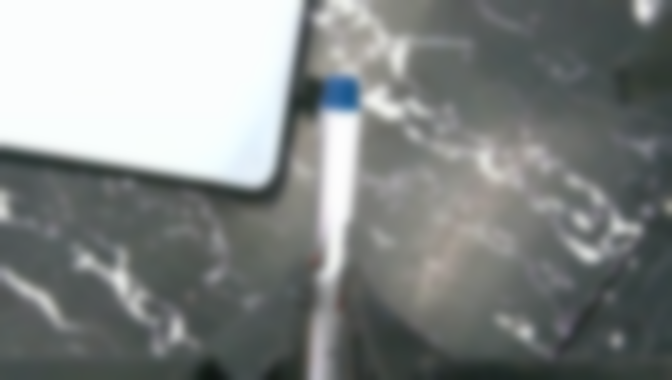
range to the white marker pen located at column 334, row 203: 13.0 cm
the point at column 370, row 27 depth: 30.7 cm
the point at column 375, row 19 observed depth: 30.7 cm
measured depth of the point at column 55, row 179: 30.0 cm
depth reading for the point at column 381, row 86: 30.5 cm
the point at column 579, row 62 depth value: 30.7 cm
